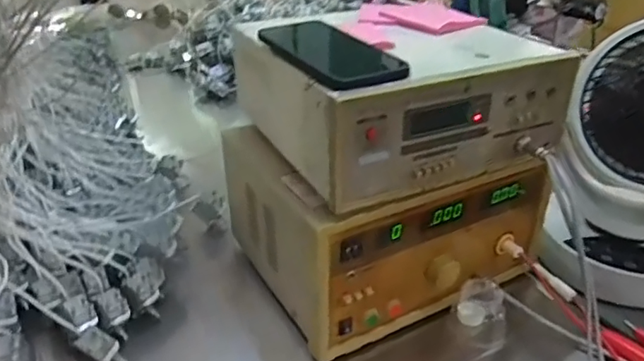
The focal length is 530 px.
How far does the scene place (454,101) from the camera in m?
0.478

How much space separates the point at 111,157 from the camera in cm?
82.9

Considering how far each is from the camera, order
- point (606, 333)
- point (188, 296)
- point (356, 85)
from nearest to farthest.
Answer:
point (356, 85), point (606, 333), point (188, 296)

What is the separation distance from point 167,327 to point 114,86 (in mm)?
710

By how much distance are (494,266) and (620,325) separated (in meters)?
0.147

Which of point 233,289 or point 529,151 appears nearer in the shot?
point 529,151

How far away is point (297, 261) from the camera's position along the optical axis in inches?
21.24

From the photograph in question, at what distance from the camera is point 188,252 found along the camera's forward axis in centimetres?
75.3

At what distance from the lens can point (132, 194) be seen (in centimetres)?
76.2

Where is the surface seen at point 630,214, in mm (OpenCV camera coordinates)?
(384, 43, 667)

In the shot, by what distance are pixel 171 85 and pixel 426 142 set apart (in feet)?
3.459

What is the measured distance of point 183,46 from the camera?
4.438 feet

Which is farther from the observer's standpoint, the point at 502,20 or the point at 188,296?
the point at 502,20

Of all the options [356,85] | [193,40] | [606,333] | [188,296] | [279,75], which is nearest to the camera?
[356,85]

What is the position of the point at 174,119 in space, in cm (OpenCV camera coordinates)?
(-39.3, -16.2, 142.1)

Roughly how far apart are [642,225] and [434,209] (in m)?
0.315

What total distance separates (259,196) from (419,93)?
22.4cm

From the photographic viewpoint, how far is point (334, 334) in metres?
0.548

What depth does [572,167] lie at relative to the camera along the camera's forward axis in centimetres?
69.1

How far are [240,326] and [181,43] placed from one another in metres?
0.948

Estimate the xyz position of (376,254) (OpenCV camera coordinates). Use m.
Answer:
(0.055, 0.073, 0.532)

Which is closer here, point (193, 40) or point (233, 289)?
point (233, 289)

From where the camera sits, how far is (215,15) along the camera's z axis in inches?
52.99
